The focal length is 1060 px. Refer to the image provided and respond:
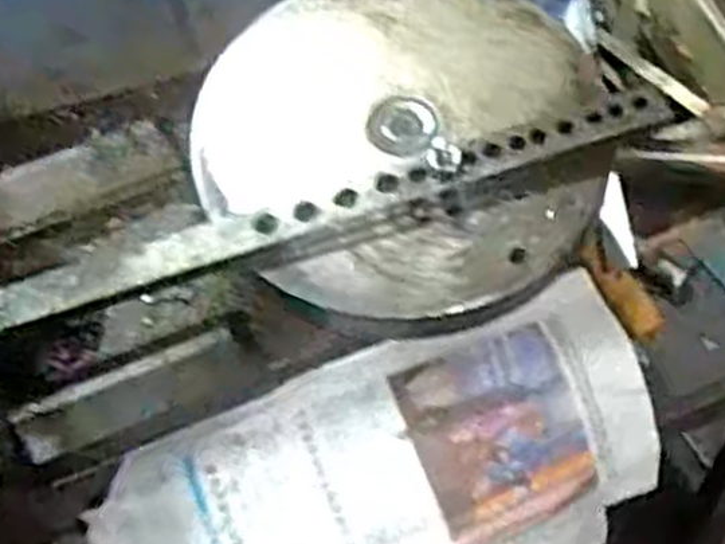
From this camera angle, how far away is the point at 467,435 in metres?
0.523

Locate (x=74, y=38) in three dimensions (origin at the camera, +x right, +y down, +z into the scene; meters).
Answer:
(-0.174, -0.142, 0.660)

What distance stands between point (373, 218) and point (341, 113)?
2.66 inches

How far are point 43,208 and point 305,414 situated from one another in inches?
6.27

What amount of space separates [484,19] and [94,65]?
28.2 centimetres

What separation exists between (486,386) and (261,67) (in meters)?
0.190

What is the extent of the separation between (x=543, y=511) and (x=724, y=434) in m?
0.744

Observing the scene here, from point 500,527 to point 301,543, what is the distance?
0.337 feet

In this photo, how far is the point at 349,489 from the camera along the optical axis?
521mm

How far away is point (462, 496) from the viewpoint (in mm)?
527

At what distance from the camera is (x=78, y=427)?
461 mm

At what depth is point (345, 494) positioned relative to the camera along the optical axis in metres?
0.521

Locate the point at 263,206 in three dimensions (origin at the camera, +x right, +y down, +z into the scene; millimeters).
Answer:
(-43, -29, 469)

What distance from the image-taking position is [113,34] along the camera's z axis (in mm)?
666

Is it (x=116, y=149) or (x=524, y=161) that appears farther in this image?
(x=116, y=149)

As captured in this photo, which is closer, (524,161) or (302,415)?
(524,161)

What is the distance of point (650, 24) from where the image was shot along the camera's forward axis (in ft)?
2.172

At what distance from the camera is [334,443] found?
521 millimetres

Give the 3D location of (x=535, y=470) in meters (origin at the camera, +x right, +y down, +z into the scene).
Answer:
(0.088, 0.101, 0.530)

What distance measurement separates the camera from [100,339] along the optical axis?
494 mm

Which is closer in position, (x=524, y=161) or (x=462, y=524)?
(x=524, y=161)
